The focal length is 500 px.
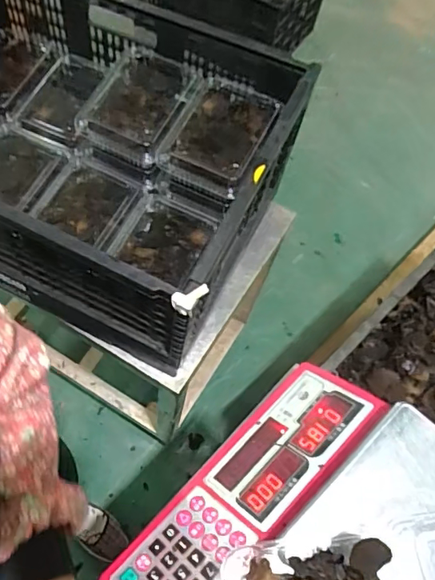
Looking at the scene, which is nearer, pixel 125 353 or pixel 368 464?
pixel 368 464

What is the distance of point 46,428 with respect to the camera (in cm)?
37.3

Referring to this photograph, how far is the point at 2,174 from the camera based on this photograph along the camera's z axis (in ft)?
2.487

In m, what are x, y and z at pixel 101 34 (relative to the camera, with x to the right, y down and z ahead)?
(-0.187, -0.394, 0.827)

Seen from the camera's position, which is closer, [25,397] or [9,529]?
[9,529]

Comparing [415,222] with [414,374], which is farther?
[415,222]

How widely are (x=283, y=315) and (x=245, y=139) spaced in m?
0.797

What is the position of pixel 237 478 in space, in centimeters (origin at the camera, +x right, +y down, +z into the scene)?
(1.8, 17.8, 46.5)

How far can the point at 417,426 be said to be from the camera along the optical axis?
45.1 centimetres

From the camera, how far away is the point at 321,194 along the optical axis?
1691mm

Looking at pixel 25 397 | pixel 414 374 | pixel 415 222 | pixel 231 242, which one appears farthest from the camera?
pixel 415 222

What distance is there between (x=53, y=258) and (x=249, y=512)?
1.292 feet

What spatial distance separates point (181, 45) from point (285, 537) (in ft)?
2.266

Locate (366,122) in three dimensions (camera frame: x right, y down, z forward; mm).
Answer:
(467, -527, 1812)

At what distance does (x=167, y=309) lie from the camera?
1.944 feet

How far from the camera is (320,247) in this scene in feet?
5.286

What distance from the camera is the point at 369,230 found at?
5.396ft

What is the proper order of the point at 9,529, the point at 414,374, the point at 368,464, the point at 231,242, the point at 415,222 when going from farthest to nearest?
the point at 415,222 → the point at 231,242 → the point at 414,374 → the point at 368,464 → the point at 9,529

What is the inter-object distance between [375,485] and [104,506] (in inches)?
37.04

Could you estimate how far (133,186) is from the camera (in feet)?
2.576

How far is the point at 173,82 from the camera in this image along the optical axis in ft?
2.664

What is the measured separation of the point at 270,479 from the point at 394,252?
1263mm

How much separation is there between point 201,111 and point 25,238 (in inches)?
12.51
